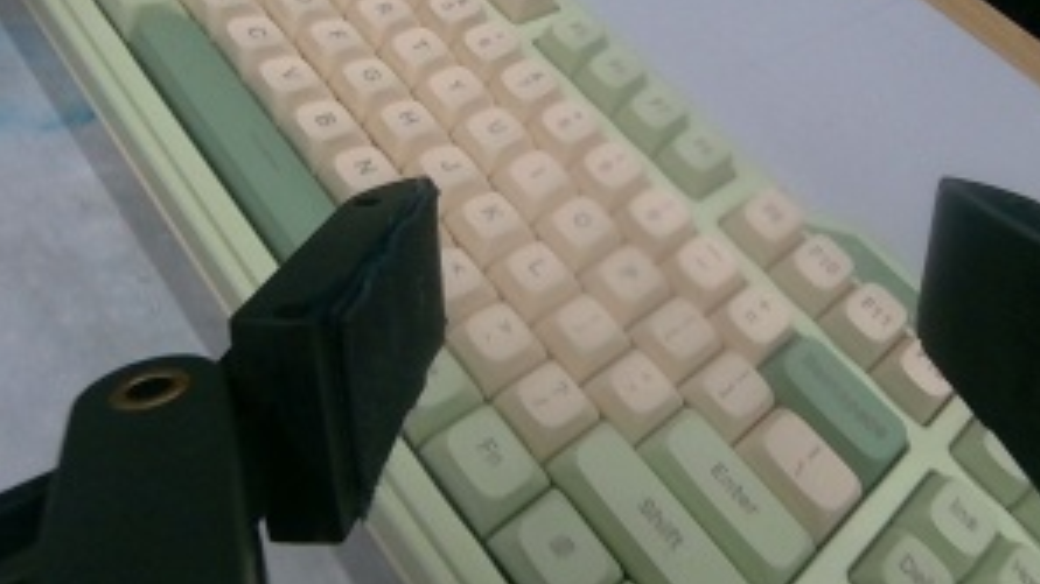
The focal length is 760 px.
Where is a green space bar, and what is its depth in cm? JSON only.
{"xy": [264, 176], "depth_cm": 18.3}
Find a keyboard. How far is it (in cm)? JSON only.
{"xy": [698, 452], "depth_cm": 16.8}
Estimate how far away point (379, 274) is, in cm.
7.7
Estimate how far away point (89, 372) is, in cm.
17.0
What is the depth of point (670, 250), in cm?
20.2
